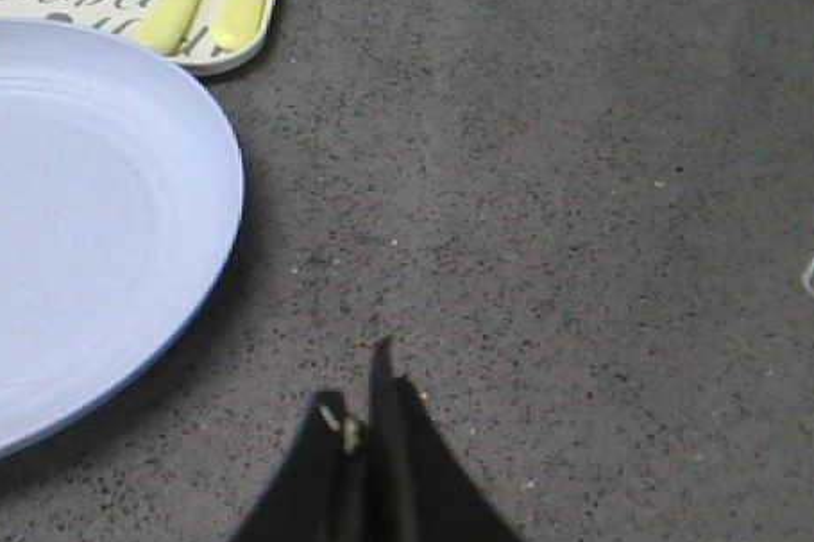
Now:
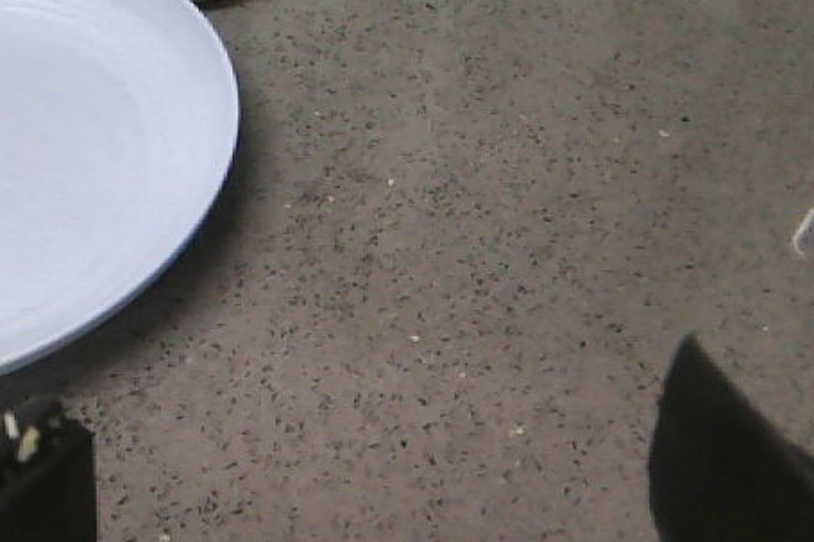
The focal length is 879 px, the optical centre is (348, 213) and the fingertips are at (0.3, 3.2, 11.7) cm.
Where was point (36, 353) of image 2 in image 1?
[53, 427]
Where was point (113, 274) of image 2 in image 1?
[126, 346]
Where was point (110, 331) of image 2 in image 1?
[125, 401]
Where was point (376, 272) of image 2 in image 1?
[383, 332]
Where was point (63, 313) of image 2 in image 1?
[78, 387]
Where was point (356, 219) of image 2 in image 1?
[362, 280]
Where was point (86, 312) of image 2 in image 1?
[100, 384]
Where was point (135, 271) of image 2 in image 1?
[147, 342]
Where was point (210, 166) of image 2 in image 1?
[217, 237]
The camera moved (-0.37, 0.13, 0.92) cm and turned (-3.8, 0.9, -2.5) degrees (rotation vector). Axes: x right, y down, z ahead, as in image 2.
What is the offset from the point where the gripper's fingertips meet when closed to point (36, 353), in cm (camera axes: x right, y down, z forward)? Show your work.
In image 1: (53, 427)
Lens distortion: small
Without the rotation = (53, 427) rotated by (3.8, -0.9, 2.5) degrees = (34, 354)
Shift in x = 34 - 36 = -2 px, too small to triangulate
Estimated depth ≈ 25.8 cm
Right of the camera = (x - centre x) × depth / focal length = (36 - 348) × 25.8 / 879 = -9.2 cm
Down from the camera = (y - centre y) × depth / focal length = (353 - 213) × 25.8 / 879 = 4.1 cm
From the fingertips = (right, down, depth) - fingertips = (-9.2, 4.1, 25.8) - (0.3, 3.2, 11.7) = (-9.5, 0.9, 14.1) cm
If I closed now, would that point be between the fingertips? no
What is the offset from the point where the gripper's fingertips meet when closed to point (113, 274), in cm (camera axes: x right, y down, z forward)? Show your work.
In image 1: (126, 346)
Lens distortion: small
Without the rotation = (126, 346) rotated by (3.8, -0.9, 2.5) degrees = (109, 277)
Shift in x = 109 - 113 = -4 px, too small to triangulate
Estimated depth ≈ 29.6 cm
Right of the camera = (x - centre x) × depth / focal length = (113 - 348) × 29.6 / 879 = -7.9 cm
Down from the camera = (y - centre y) × depth / focal length = (274 - 213) × 29.6 / 879 = 2.1 cm
From the fingertips = (right, down, depth) - fingertips = (-7.9, 2.1, 29.6) - (0.3, 3.2, 11.7) = (-8.2, -1.1, 17.9) cm
If I closed now, would that point be between the fingertips? no
